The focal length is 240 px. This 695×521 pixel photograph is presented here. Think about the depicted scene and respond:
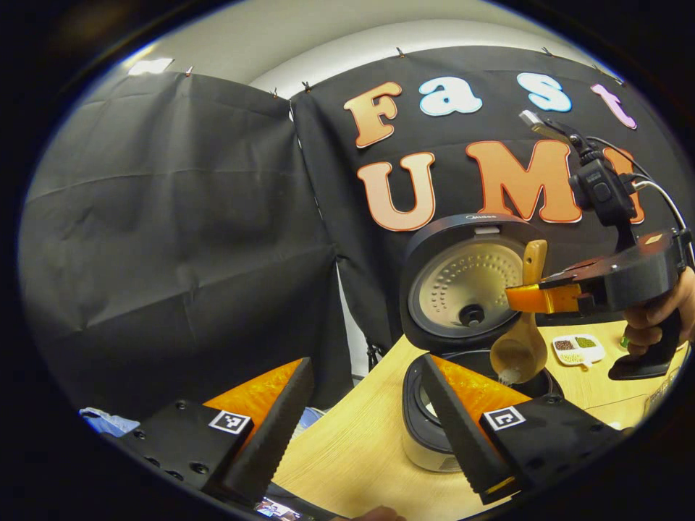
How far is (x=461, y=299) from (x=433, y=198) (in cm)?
50.7

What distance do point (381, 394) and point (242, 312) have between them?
0.478 meters

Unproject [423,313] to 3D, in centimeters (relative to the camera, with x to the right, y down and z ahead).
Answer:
(11.8, 9.5, 34.0)

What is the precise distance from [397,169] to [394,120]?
23.3 cm

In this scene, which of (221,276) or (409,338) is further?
(221,276)

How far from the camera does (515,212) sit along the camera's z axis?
54.4 centimetres

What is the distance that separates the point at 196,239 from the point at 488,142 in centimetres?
92.4

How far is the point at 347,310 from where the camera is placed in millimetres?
1152

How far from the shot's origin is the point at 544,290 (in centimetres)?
12.2

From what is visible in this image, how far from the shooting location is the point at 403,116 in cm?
68.3

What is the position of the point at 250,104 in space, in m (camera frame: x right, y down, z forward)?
(-0.443, -0.788, 0.739)

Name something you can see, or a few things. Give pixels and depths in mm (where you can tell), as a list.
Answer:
- rice cooker (429, 427): 200 mm
- blue cloth (103, 421)
- wooden spoon (521, 351)

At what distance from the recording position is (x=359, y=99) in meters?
0.774

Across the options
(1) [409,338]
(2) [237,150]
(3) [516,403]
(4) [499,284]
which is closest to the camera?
(3) [516,403]

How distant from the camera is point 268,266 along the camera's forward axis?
30.40 inches

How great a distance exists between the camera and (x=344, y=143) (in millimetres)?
880

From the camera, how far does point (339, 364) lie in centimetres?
111.6

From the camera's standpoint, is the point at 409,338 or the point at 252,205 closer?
the point at 409,338
